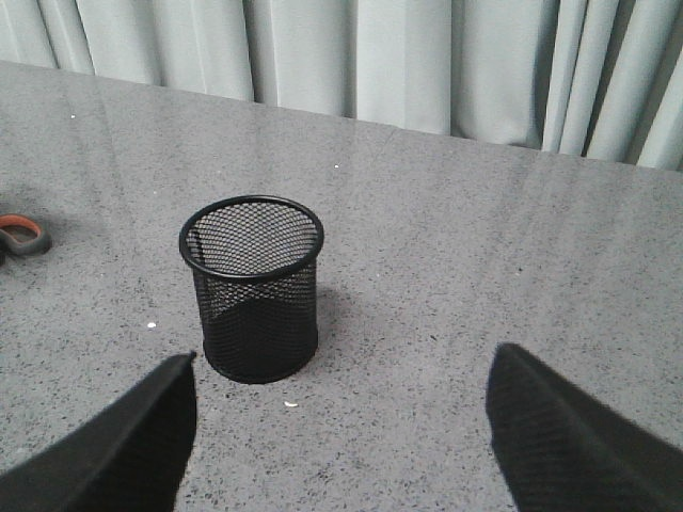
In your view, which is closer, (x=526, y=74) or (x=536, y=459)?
(x=536, y=459)

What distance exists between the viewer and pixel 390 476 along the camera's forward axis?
0.299 metres

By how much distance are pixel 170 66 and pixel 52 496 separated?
0.815 m

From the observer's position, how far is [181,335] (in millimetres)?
382

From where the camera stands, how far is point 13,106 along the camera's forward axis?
2.319 ft

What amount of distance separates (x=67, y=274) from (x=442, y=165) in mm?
403

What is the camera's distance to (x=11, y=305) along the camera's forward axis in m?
0.399

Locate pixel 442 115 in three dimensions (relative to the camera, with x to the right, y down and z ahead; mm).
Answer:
(127, -170, 691)

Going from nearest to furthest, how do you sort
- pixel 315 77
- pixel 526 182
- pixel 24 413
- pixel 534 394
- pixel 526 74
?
1. pixel 534 394
2. pixel 24 413
3. pixel 526 182
4. pixel 526 74
5. pixel 315 77

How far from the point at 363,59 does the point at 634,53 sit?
1.028 ft

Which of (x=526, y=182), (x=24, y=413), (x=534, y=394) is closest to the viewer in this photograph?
(x=534, y=394)

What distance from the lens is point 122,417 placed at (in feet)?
0.278

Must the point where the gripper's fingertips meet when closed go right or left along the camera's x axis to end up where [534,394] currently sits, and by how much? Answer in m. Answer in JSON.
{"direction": "right", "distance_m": 0.032}

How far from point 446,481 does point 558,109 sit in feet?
1.640

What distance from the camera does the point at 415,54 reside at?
2.107 feet

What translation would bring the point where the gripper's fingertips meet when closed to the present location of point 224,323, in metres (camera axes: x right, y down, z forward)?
(-0.076, 0.017, 0.207)

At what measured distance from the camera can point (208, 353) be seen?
1.169ft

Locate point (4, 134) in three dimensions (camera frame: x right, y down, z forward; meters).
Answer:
(-0.413, -0.133, 0.638)

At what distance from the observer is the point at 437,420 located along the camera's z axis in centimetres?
33.0

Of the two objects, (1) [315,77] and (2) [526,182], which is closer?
(2) [526,182]

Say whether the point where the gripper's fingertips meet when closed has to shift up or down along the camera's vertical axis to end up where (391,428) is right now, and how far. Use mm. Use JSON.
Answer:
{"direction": "down", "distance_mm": 82}

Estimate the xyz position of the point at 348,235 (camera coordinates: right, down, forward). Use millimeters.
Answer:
(2, -9, 493)

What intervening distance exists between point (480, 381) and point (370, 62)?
0.461 metres

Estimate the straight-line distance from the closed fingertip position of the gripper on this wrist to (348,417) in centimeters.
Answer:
22.6

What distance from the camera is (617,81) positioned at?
612 mm

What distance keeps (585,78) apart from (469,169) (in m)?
0.173

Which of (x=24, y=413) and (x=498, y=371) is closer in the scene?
(x=498, y=371)
